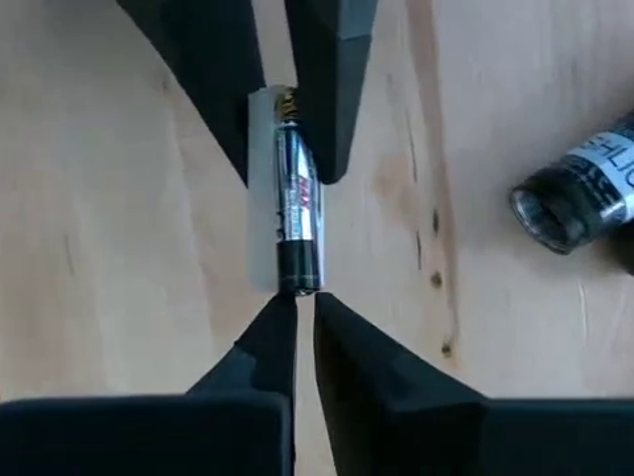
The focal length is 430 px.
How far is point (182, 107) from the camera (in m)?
0.16
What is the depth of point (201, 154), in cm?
15.6
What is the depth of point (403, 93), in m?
0.15
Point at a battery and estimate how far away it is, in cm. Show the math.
Location: (296, 183)
Opposite edges: (276, 192), (320, 191)
Size in the image = √((320 - 276)² + (192 - 191)²) = 44 px
Real size ≈ 1.1 cm
Distance from the camera = focal length × real size / size in the image = 430 × 1.1 / 44 = 10.8 cm
